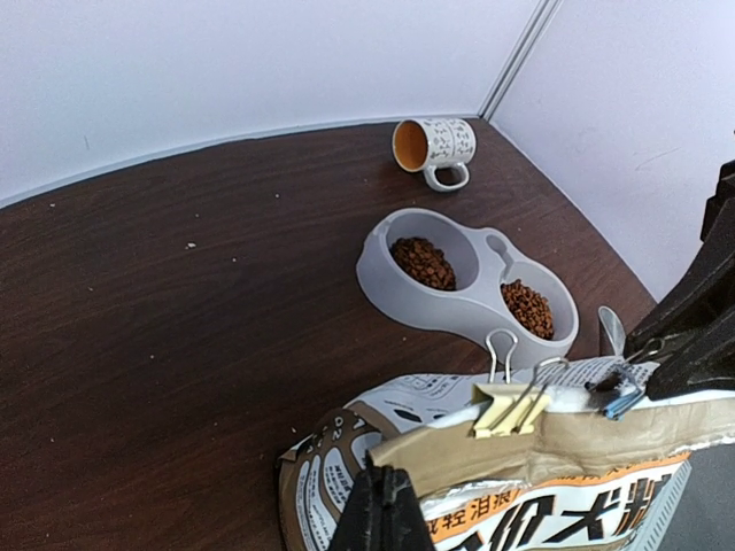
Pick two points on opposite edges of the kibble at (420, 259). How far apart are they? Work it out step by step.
Physical span ≈ 9.4 cm
Endpoints: (396, 241), (455, 285)
Span in pixels = √((455 − 396)² + (285 − 241)²) = 74 px
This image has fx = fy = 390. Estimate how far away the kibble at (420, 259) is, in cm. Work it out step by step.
Distance = focal length × physical span / span in pixels = 390 × 9.4 / 74 = 49.5 cm
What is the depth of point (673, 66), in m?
0.524
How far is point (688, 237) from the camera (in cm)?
62.2
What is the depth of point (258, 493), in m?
0.290
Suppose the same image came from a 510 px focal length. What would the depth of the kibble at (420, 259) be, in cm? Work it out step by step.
Distance = focal length × physical span / span in pixels = 510 × 9.4 / 74 = 64.8 cm
